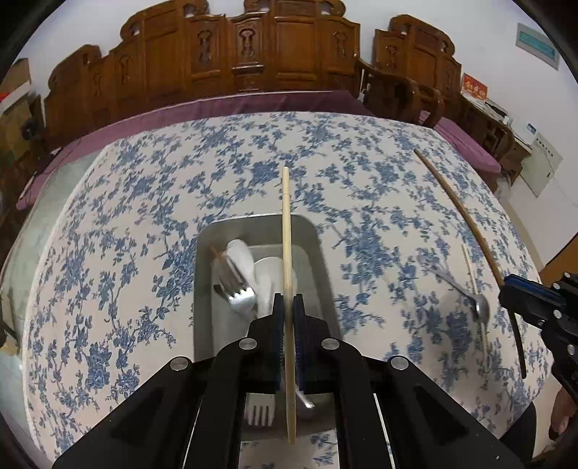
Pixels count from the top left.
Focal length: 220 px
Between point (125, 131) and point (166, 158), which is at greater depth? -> Point (125, 131)
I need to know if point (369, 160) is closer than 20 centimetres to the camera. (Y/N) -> N
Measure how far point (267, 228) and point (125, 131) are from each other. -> 104.0 centimetres
